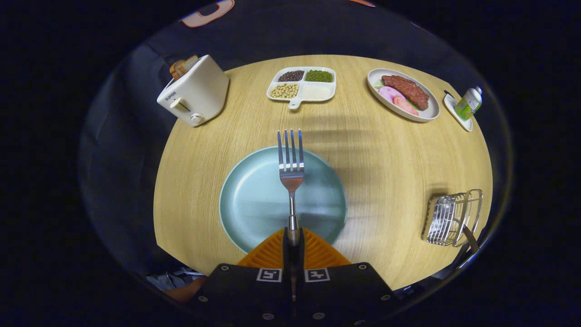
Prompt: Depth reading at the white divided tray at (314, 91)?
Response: 11.8 inches

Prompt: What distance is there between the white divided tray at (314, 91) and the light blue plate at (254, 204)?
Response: 12.0 inches

